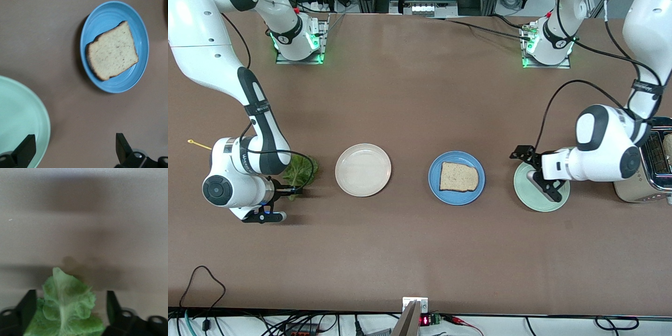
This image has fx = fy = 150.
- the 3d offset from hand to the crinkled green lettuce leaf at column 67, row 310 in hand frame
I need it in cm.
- 0.6 centimetres left, 1.7 centimetres down, 0.2 centimetres forward
